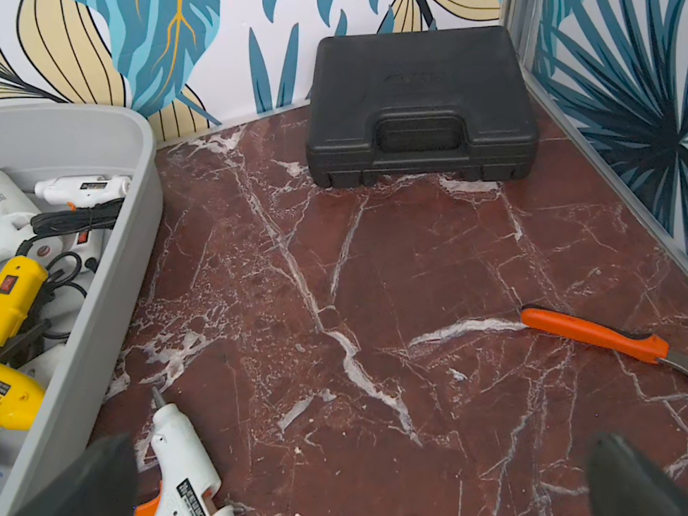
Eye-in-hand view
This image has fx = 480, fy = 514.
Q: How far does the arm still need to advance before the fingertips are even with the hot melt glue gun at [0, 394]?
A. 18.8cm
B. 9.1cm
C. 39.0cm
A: A.
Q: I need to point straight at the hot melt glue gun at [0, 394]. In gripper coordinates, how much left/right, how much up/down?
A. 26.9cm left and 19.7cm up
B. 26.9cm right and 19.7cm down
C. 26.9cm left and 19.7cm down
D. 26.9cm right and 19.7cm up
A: C.
